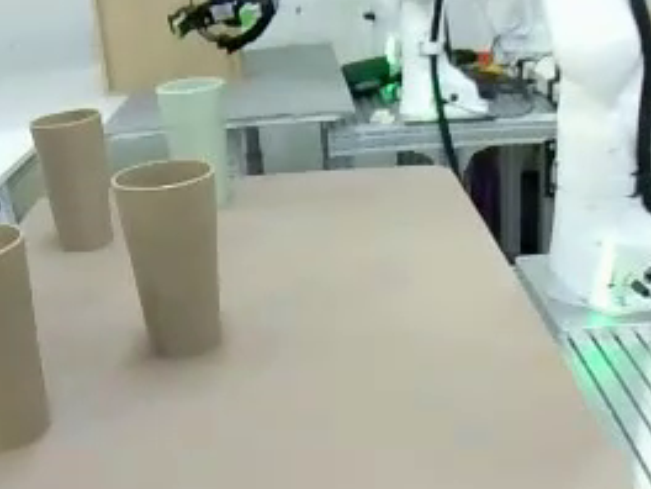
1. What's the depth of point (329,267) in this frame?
37.2 in
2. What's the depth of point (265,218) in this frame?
43.6 in
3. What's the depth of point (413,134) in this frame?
92.0 in
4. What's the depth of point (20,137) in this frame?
68.0 in
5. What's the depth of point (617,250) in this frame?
43.8 in
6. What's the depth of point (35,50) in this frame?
142.9 in
